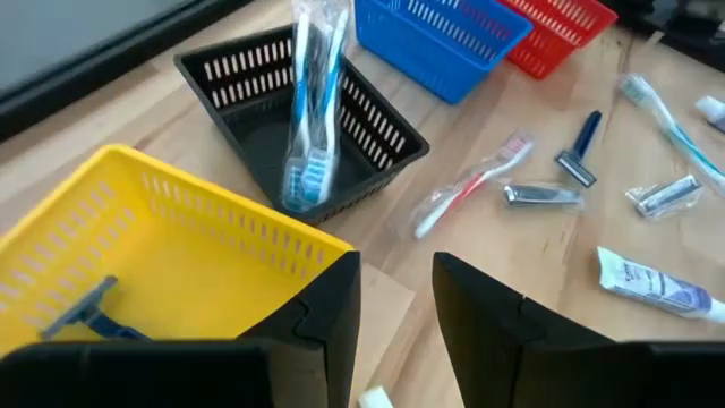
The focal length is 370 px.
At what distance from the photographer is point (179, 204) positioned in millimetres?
218

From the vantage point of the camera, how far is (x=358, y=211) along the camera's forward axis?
0.278 metres

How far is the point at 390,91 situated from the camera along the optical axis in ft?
1.161

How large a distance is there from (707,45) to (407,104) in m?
0.470

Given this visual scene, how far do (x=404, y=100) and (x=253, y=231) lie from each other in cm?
20.8

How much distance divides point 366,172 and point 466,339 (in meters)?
0.224

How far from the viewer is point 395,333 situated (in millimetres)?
236

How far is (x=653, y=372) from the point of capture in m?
0.035

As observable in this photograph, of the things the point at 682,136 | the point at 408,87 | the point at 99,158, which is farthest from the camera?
the point at 682,136

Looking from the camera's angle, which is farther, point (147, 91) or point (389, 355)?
point (147, 91)

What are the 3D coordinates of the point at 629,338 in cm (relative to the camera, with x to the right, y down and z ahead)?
(19.3, 9.6, 26.6)

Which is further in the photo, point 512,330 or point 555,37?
point 555,37

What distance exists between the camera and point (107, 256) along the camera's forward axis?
217 millimetres

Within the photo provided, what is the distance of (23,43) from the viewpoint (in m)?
0.299

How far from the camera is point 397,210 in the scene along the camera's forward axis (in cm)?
28.4

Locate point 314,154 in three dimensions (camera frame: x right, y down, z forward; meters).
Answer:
(-0.034, -0.035, 0.246)

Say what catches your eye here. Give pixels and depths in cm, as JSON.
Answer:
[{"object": "dark razor", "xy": [581, 146], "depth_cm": 35.8}, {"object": "blue razor", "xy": [79, 313], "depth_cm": 19.3}, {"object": "wrapped toothbrush", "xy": [312, 112], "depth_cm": 25.9}, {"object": "red toothbrush", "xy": [470, 181], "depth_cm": 31.0}]

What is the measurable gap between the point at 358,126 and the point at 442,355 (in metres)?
0.178
